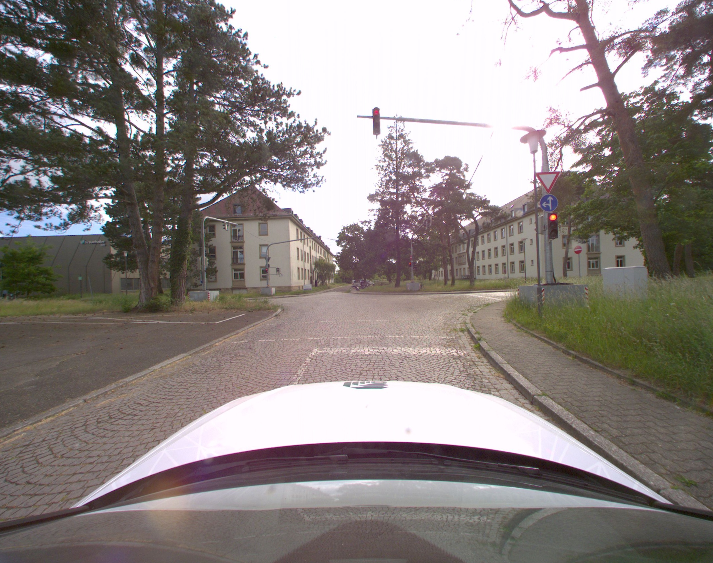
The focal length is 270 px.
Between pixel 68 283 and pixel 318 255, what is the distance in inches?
1790

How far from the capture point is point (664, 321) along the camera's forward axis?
3.63 metres

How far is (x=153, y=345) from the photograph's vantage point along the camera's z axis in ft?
22.4

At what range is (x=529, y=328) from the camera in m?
6.91

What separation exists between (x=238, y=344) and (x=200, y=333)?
2449 millimetres

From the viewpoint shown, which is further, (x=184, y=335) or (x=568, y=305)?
(x=184, y=335)

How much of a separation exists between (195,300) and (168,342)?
12421 mm

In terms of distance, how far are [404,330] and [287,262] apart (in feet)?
121

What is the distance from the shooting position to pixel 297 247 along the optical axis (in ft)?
155

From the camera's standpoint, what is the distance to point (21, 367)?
16.7 feet

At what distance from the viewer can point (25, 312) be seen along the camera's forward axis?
1444 centimetres

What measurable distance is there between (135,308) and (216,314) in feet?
17.0

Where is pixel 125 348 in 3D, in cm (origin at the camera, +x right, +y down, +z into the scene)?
(-572, 165, 647)

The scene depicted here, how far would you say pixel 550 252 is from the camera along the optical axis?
42280 mm

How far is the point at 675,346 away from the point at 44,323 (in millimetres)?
17706

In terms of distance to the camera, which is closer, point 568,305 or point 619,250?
point 568,305

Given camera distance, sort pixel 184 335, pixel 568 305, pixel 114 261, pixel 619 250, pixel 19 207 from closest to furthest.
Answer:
pixel 568 305
pixel 184 335
pixel 19 207
pixel 114 261
pixel 619 250

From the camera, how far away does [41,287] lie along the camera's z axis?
31138 mm

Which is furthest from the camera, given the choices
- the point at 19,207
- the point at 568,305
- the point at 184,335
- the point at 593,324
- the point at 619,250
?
the point at 619,250

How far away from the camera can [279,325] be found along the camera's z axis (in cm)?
974

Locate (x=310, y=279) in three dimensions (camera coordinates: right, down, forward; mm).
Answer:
(-11089, -10, 58062)

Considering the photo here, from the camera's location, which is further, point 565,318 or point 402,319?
point 402,319

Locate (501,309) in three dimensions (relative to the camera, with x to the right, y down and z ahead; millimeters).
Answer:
(6138, 1296, 11687)
